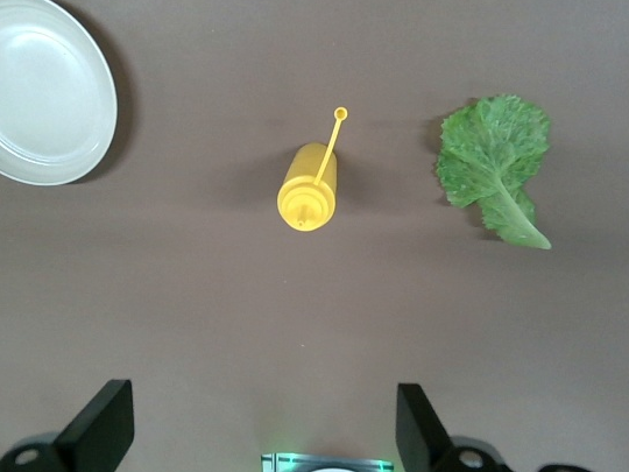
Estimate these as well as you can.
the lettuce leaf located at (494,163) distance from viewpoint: 463 mm
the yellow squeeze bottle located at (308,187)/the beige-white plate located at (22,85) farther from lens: The beige-white plate
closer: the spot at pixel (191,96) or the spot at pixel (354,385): The spot at pixel (191,96)
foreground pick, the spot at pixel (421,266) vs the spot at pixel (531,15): The spot at pixel (531,15)
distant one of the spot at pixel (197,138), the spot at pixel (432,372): The spot at pixel (432,372)
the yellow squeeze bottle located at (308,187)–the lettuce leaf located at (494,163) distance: 221 mm
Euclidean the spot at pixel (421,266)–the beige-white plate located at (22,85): 488 mm
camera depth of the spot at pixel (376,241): 530 mm
